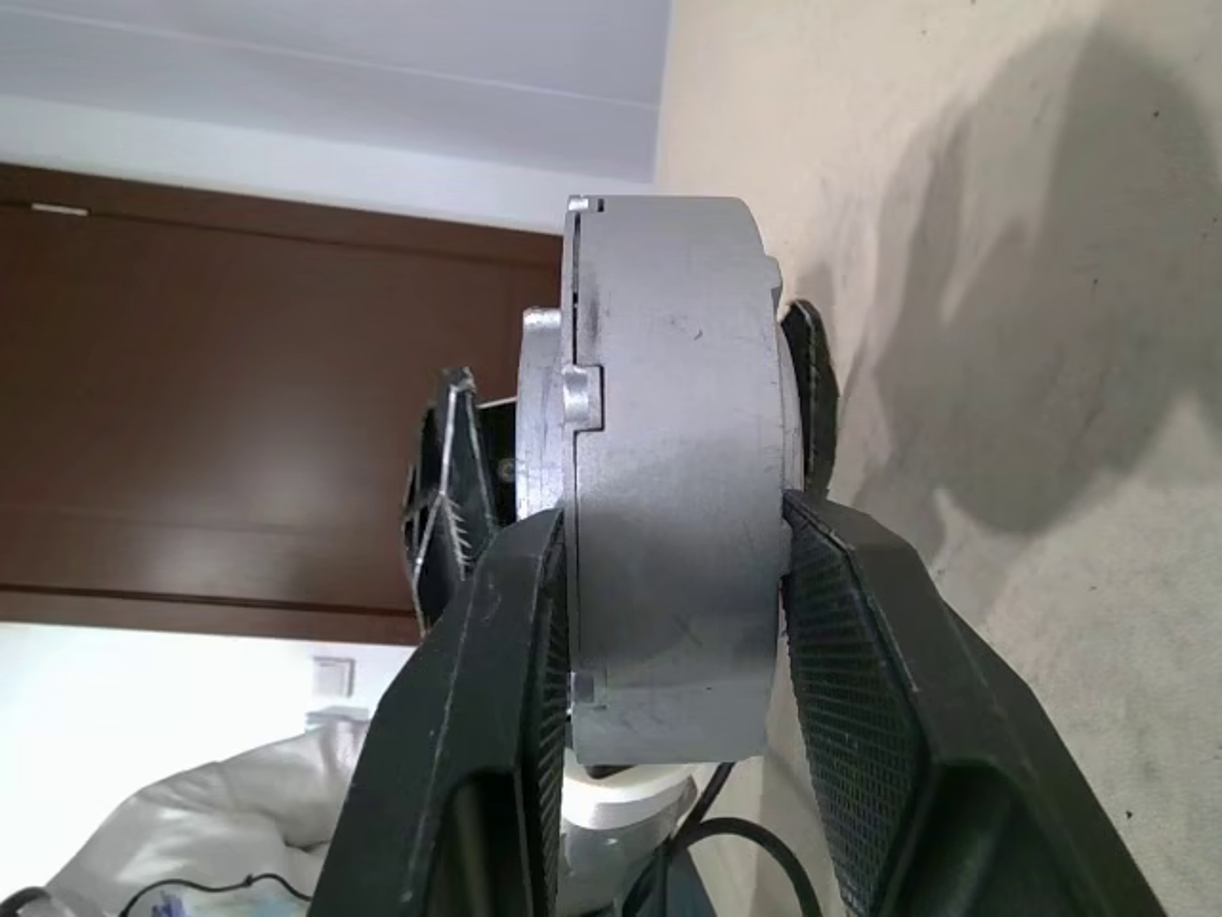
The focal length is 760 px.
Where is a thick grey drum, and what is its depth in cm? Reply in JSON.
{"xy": [667, 476], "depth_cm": 9.1}
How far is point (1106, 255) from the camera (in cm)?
13.8
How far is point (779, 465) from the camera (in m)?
0.092
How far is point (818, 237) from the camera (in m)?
0.285
